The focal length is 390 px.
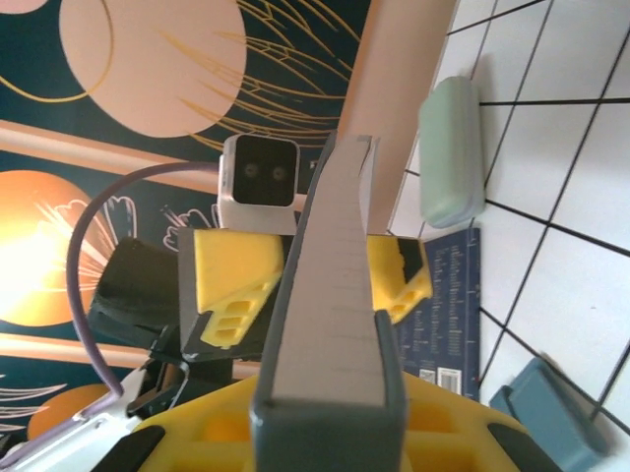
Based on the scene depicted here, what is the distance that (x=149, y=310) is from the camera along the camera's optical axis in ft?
0.864

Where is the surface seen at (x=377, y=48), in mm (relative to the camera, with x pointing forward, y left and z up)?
(593, -96, 294)

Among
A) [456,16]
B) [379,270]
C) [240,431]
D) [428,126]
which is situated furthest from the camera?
[456,16]

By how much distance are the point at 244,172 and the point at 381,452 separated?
0.663 ft

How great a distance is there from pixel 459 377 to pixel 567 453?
12.5 centimetres

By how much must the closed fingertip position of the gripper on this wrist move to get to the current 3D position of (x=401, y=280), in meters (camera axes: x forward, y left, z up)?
(0.093, -0.039, 0.015)

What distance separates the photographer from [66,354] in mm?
676

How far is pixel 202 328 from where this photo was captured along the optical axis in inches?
6.23

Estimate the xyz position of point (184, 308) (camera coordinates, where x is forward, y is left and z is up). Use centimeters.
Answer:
(16.7, 5.6, -2.9)

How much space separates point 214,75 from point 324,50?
17.0cm

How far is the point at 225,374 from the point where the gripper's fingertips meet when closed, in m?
0.231

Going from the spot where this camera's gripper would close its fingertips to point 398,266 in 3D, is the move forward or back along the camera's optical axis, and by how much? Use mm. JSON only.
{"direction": "forward", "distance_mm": 95}

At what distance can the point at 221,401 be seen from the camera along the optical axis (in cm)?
7.1

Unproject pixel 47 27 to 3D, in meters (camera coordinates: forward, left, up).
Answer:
(0.523, 0.362, 0.289)

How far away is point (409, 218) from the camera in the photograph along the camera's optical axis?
571mm

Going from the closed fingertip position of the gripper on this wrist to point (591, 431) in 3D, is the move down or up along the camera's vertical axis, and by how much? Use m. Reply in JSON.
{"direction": "down", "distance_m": 0.092}

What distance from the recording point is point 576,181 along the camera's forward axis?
30.4 centimetres

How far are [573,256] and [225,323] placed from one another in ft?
0.890

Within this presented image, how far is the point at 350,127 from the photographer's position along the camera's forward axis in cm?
62.6

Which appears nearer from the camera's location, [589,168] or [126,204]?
[589,168]

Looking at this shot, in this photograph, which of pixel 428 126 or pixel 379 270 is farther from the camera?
pixel 428 126

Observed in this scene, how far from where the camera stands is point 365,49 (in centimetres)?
59.3

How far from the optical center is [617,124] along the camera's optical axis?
0.914 feet

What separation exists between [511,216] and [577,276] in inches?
3.65

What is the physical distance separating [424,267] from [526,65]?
12.50 inches

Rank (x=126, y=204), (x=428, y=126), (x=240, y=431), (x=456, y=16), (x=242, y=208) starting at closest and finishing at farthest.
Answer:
(x=240, y=431) < (x=242, y=208) < (x=428, y=126) < (x=456, y=16) < (x=126, y=204)

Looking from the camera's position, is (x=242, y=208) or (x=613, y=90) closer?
(x=242, y=208)
